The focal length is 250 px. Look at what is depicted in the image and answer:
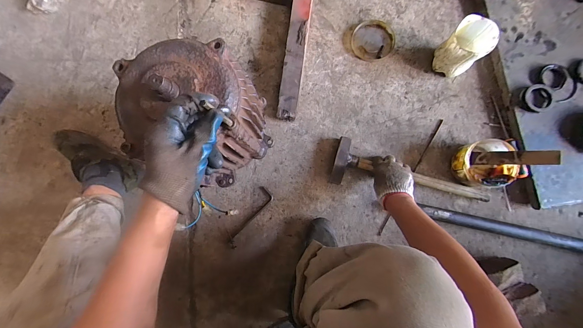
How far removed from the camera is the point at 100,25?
0.736 metres

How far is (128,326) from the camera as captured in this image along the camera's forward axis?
0.271 metres

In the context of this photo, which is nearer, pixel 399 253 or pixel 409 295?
pixel 409 295

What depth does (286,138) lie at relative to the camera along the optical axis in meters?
0.687

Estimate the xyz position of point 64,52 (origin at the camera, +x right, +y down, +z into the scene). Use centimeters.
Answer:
(-65.3, -32.2, 73.0)

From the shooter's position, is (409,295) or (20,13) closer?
(409,295)

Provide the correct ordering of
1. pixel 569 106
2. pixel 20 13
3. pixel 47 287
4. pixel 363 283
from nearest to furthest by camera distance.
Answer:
pixel 363 283 → pixel 47 287 → pixel 569 106 → pixel 20 13

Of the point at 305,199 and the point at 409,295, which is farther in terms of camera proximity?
the point at 305,199

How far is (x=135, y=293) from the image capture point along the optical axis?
0.912 feet

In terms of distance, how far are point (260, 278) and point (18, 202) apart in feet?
2.276

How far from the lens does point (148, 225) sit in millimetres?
277

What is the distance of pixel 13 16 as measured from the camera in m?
0.745

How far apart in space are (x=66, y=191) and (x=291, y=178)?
0.617 m

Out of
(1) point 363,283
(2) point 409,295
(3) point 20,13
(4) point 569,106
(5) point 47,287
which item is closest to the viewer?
(2) point 409,295

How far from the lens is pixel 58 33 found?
2.421 ft

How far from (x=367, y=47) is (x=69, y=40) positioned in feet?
2.808

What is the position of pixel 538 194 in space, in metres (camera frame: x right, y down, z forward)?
(0.622, 0.077, 0.637)

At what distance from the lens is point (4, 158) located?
70.3 cm

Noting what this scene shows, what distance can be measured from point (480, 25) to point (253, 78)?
0.566 m

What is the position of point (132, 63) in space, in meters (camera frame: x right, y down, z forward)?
(-0.237, -0.149, 0.377)

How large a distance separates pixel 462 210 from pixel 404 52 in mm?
449

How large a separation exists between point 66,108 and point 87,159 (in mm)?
238

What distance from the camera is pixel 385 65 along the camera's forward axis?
2.295 ft
